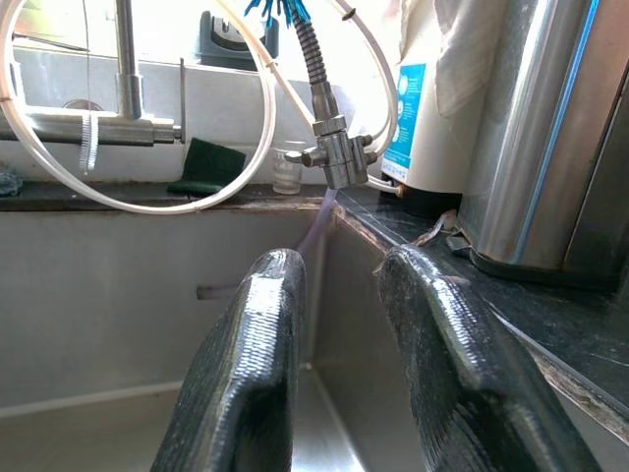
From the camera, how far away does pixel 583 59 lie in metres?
0.24

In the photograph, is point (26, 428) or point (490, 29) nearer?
point (490, 29)

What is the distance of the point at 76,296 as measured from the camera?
0.39 meters

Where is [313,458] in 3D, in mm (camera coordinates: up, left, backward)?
(-226, 6, -395)

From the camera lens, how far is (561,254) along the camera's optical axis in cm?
28.3

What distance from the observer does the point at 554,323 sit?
238 millimetres

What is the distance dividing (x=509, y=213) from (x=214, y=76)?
32.6 cm

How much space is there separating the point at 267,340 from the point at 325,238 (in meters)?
0.39

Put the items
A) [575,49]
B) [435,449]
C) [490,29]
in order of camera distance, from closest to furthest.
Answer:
[435,449] → [575,49] → [490,29]

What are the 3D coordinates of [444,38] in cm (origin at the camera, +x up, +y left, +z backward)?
(17.4, -11.1, -34.2)

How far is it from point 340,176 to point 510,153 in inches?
4.79

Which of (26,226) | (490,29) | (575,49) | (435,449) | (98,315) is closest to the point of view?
(435,449)

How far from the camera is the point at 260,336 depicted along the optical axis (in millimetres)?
63

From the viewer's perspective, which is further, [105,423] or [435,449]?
[105,423]

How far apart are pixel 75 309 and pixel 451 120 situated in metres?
0.41

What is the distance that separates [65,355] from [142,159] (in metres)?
0.22

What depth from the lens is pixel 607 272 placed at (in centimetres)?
28.5

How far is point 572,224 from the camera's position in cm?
27.7

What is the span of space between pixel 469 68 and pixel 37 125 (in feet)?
1.22

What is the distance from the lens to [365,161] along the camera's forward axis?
317 mm

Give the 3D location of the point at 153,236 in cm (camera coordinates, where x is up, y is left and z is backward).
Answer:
(-0.1, 16.6, -39.4)

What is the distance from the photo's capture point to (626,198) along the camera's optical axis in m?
0.27

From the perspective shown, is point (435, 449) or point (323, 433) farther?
point (323, 433)
